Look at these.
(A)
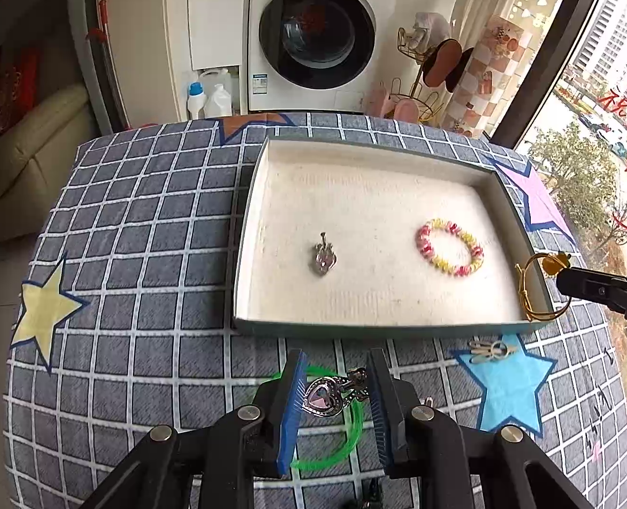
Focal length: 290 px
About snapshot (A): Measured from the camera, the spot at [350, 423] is 184 mm away.
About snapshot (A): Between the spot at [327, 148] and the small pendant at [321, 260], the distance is 139 mm.
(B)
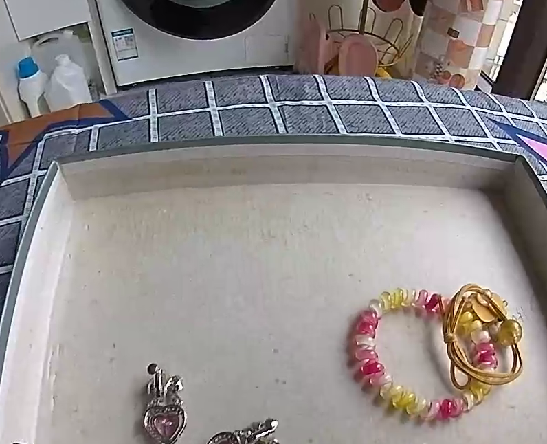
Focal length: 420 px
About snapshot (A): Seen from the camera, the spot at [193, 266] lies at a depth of 246 mm.
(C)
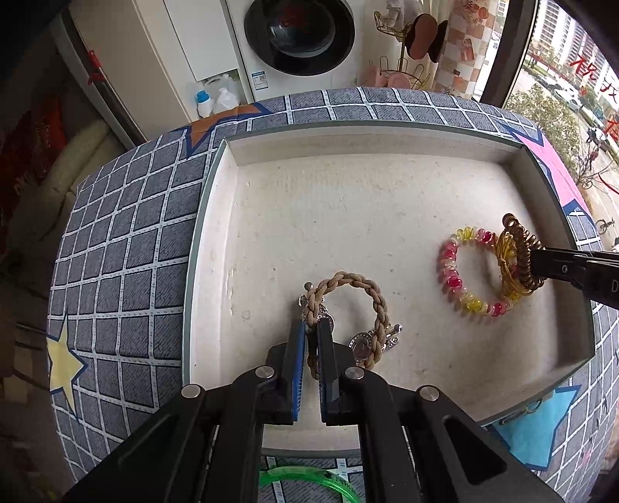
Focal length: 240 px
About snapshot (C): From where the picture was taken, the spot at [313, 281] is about 146 mm away.
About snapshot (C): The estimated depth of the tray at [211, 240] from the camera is 146 mm.
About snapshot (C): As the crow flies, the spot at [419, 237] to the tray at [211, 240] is 139 mm.
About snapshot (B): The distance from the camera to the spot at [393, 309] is 197 mm.
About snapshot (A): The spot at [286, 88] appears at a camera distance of 1224 mm.
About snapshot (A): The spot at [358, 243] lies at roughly 268 mm from the camera.
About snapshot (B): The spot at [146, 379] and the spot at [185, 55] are 1252 mm apart.
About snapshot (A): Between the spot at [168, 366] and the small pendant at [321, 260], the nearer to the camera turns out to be the spot at [168, 366].
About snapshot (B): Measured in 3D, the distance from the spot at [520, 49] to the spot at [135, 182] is 1105 mm.
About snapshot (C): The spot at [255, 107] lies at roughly 220 mm from the camera.
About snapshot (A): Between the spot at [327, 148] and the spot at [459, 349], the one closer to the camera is the spot at [459, 349].
